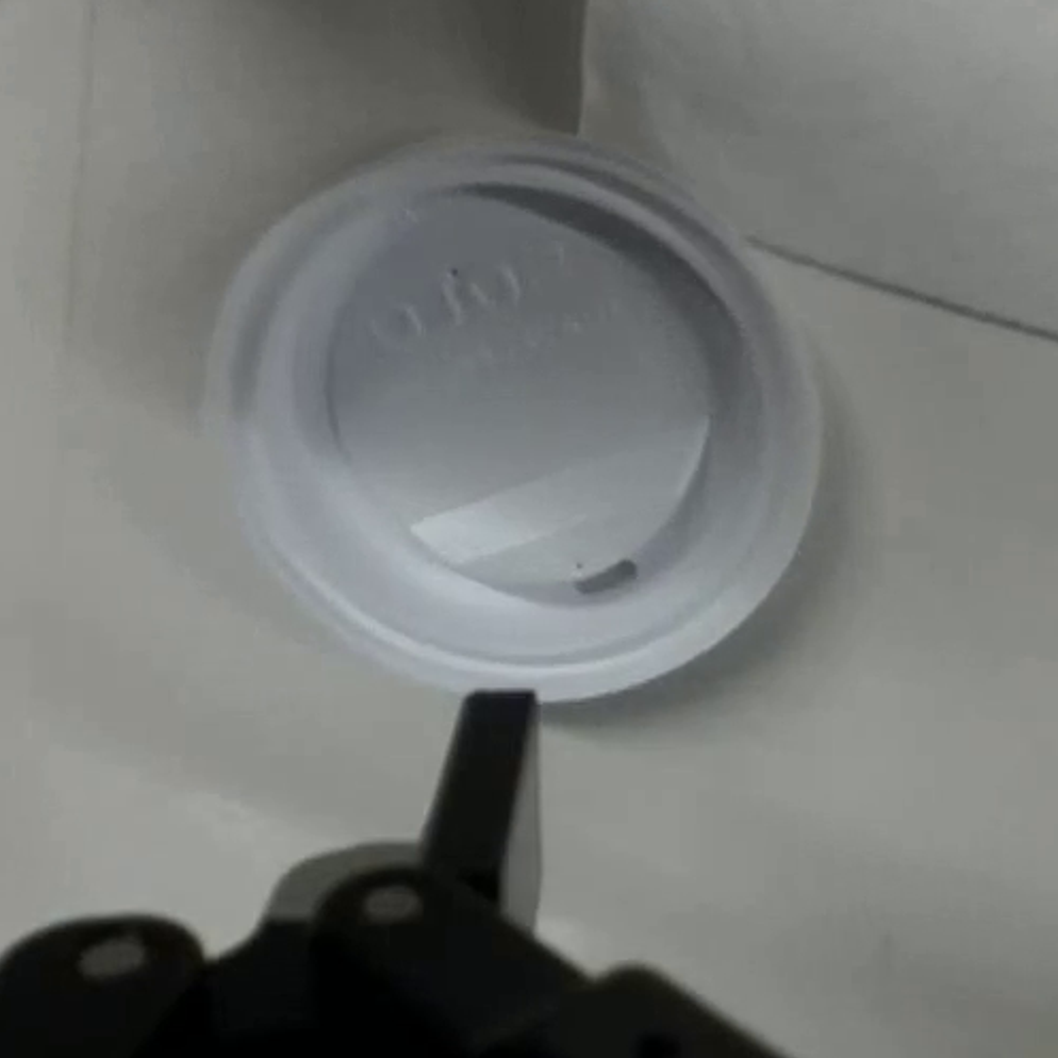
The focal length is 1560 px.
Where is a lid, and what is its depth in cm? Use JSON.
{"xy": [516, 399], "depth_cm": 25.6}
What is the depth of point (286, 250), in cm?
23.7
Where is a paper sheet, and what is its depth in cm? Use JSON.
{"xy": [1007, 5], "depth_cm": 21.5}
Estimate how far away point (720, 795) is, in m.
0.284
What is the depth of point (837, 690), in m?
0.270
